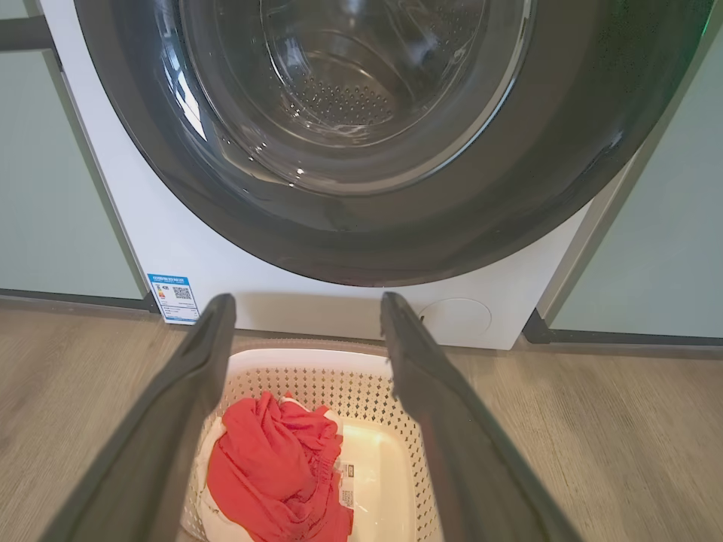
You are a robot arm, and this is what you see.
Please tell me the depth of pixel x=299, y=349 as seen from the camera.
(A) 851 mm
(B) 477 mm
B
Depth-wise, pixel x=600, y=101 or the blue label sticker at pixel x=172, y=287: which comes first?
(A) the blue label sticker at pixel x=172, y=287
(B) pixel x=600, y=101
B
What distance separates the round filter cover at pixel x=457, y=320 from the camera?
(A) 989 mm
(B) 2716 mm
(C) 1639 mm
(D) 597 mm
D
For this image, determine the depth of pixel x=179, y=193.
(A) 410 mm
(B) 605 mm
A
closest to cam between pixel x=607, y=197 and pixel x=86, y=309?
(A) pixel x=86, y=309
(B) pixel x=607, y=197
B
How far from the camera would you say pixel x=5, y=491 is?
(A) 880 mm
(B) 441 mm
B
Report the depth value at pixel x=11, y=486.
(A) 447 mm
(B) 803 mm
A
